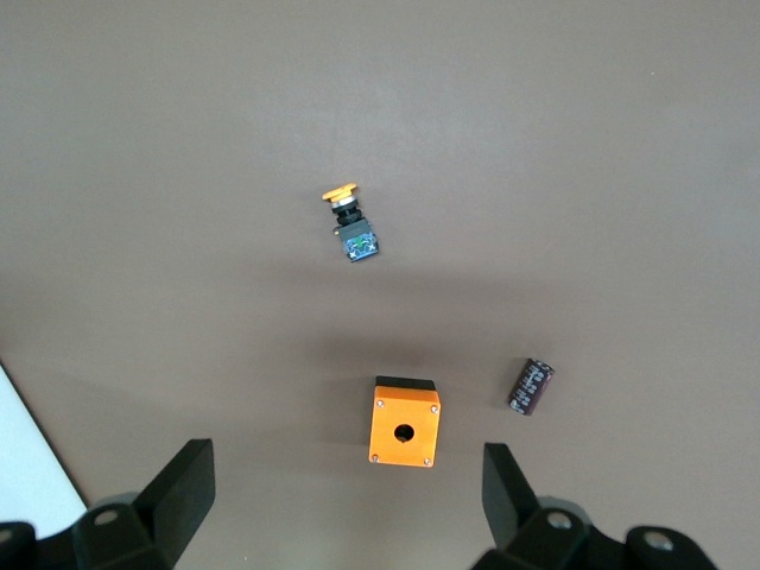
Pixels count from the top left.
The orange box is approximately 2.7 in in width.
